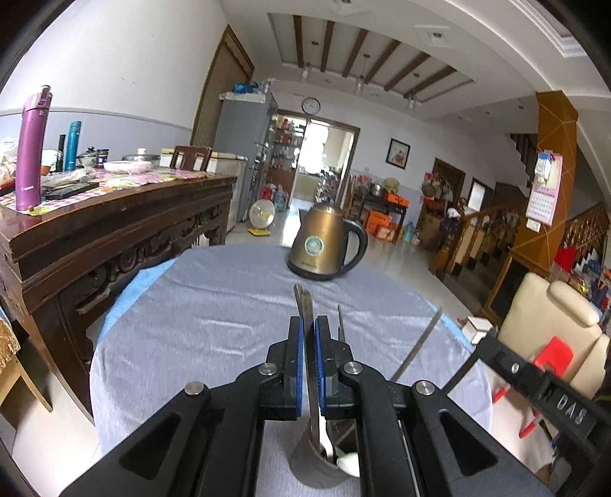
1. Check: the surface at [291, 134] nearer than 30 feet to camera? True or false?
True
2. How far away does the surface at [487, 350] sit from the point where this was shot?
About 0.4 feet
3. Please tell me the depth of the surface at [293, 195] as seen from the camera.
About 16.6 feet
4. Which is closer to where the photo was taken from, the surface at [188, 313] or the surface at [368, 207]?
The surface at [188, 313]
5. Please report the distance between the lens and the surface at [241, 71].
About 8.5 feet
6. distance from camera to the surface at [151, 384]?
About 0.8 feet
